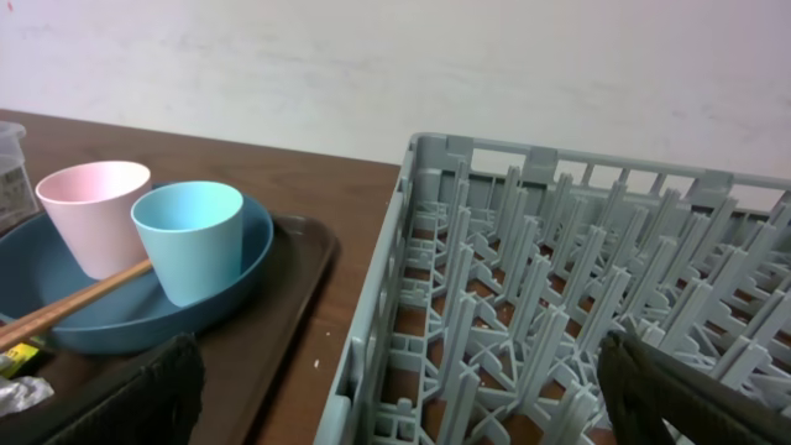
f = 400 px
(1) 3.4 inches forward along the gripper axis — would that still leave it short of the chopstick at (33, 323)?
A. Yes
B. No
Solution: A
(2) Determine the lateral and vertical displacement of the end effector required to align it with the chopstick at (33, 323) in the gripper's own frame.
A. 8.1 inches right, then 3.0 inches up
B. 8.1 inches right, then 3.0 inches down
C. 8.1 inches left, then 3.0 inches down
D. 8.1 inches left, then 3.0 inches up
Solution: C
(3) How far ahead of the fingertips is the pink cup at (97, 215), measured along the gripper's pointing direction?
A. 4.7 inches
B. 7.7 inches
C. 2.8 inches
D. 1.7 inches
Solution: B
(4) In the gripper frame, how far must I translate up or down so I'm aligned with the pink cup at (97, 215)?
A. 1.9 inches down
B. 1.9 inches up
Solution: A
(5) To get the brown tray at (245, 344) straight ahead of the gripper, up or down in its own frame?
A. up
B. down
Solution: B
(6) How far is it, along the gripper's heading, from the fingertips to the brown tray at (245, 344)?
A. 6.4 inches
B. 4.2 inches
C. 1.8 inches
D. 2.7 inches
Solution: A
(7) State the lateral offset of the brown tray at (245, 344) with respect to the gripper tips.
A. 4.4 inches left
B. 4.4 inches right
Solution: A
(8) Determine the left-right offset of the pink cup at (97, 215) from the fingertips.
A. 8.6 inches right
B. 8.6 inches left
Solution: B
